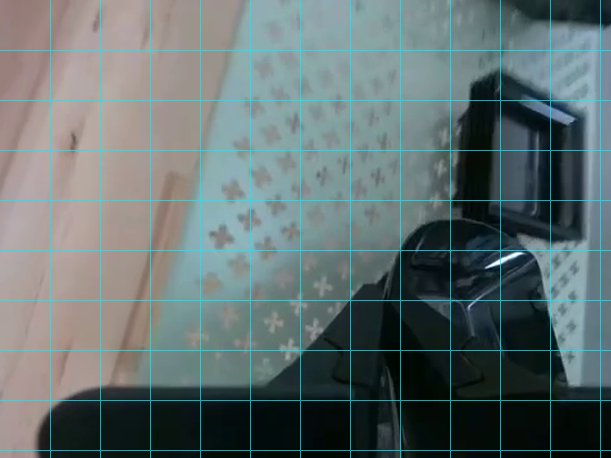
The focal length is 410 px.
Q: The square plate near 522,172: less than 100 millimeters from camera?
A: no
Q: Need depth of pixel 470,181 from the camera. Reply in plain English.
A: 167 millimeters.
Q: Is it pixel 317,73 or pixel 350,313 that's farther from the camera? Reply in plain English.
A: I think pixel 317,73.
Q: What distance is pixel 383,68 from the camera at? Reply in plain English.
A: I'd say 178 millimeters.
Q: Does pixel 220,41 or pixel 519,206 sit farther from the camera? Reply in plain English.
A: Pixel 220,41, it's more distant.
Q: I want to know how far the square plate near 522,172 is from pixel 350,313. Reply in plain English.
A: Around 129 millimeters, point to point.
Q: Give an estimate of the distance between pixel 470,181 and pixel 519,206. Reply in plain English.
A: Straight line: 25 millimeters.
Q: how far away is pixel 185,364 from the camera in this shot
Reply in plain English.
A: Its depth is about 132 millimeters.
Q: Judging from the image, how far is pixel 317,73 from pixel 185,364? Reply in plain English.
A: Best guess: 116 millimeters.
